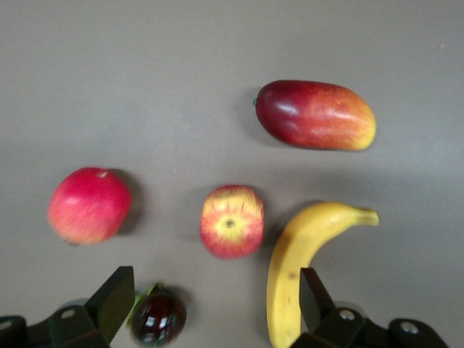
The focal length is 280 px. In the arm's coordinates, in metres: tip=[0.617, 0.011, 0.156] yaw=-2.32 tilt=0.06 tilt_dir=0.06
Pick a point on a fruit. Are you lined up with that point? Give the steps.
Fruit: pixel (305, 114)
Going straight down, the gripper lands at: (228, 238)
Offset right in the picture ≈ 0.073 m
Offset up in the picture ≈ 0.115 m
Picture right, in the arm's axes = (cos(yaw), sin(yaw)) = (cos(-2.32), sin(-2.32)) = (-0.681, -0.732)
Picture up, in the arm's axes = (-sin(yaw), cos(yaw)) = (0.732, -0.681)
Move = offset right × picture right + offset up × picture up = 0.073 × (-0.681, -0.732) + 0.115 × (0.732, -0.681) = (0.034, -0.132) m
Target = tip + move = (0.617, 0.011) + (0.034, -0.132) = (0.651, -0.121) m
Distance to move = √(0.034² + (-0.132)²) = 0.136 m
Lined up (within 0.02 m)? 0.136 ≥ 0.02, so no
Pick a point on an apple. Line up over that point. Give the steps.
Apple: pixel (89, 206)
Going straight down, the gripper lands at: (228, 238)
Offset right in the picture ≈ -0.133 m
Offset up in the picture ≈ 0.034 m
Picture right, in the arm's axes = (cos(yaw), sin(yaw)) = (cos(-2.32), sin(-2.32)) = (-0.681, -0.732)
Picture up, in the arm's axes = (-sin(yaw), cos(yaw)) = (0.732, -0.681)
Move = offset right × picture right + offset up × picture up = -0.133 × (-0.681, -0.732) + 0.034 × (0.732, -0.681) = (0.115, 0.074) m
Target = tip + move = (0.617, 0.011) + (0.115, 0.074) = (0.732, 0.085) m
Distance to move = √(0.115² + 0.074²) = 0.137 m
Lined up before the move (within 0.02 m)? 0.137 ≥ 0.02, so no
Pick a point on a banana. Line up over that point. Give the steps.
Banana: pixel (321, 221)
Going straight down, the gripper lands at: (228, 238)
Offset right in the picture ≈ 0.094 m
Offset up in the picture ≈ 0.009 m
Picture right, in the arm's axes = (cos(yaw), sin(yaw)) = (cos(-2.32), sin(-2.32)) = (-0.681, -0.732)
Picture up, in the arm's axes = (-sin(yaw), cos(yaw)) = (0.732, -0.681)
Move = offset right × picture right + offset up × picture up = 0.094 × (-0.681, -0.732) + 0.009 × (0.732, -0.681) = (-0.057, -0.075) m
Target = tip + move = (0.617, 0.011) + (-0.057, -0.075) = (0.560, -0.064) m
Distance to move = √((-0.057)² + (-0.075)²) = 0.094 m
Lined up before the move (within 0.02 m)? 0.094 ≥ 0.02, so no
